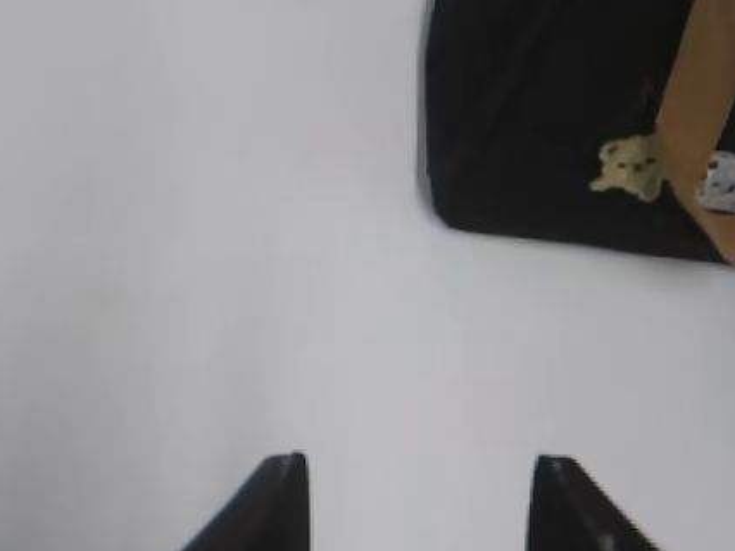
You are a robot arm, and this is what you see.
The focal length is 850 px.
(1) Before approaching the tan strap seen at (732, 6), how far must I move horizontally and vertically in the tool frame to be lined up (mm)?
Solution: 110 to the right, then 57 up
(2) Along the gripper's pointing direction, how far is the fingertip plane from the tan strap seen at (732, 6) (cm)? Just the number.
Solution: 21.2
